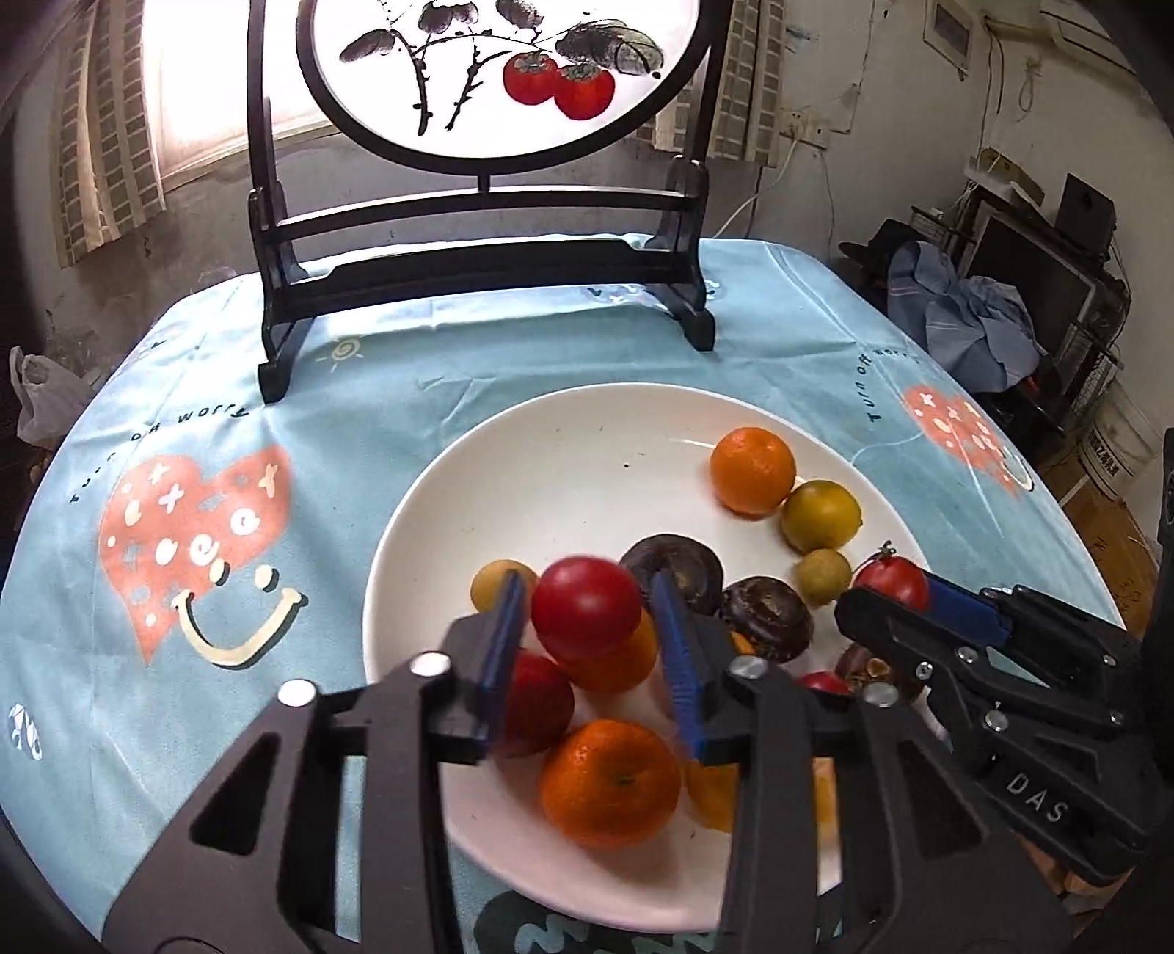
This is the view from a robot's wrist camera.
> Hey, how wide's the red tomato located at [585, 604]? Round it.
around 1 in
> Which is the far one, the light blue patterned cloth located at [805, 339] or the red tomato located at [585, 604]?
the light blue patterned cloth
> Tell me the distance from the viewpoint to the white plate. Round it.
around 9 in
